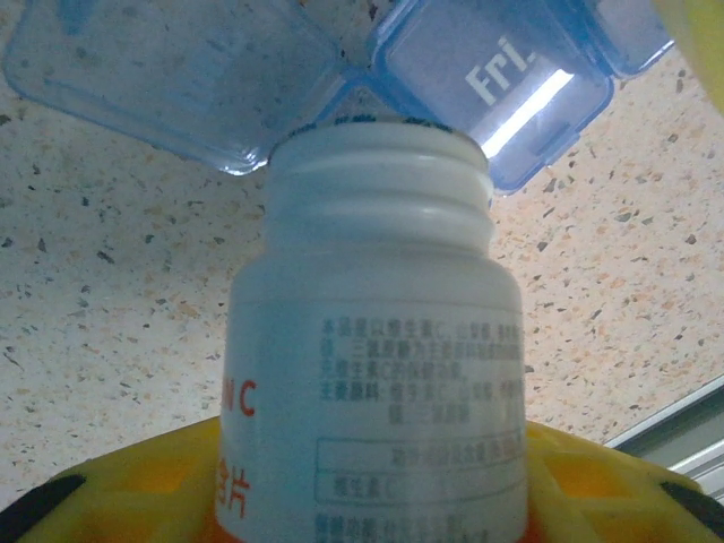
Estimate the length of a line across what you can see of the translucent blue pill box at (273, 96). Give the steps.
Actual size ≈ 11.8 cm
Endpoints: (24, 96), (611, 96)
Size in the image = 611 - 24 = 587 px
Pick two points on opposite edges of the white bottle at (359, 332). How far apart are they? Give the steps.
Actual size ≈ 4.6 cm
Endpoints: (227, 332), (520, 332)
Size in the image = 520 - 227 = 293 px
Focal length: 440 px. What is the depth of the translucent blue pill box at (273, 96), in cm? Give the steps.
Distance = focal length * actual size / size in the image = 440 * 11.8 / 587 = 8.8 cm
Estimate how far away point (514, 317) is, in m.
0.069
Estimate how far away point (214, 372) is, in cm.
13.6
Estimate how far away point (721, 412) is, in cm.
17.8
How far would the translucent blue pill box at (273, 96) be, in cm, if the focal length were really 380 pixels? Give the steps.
Distance = focal length * actual size / size in the image = 380 * 11.8 / 587 = 7.6 cm
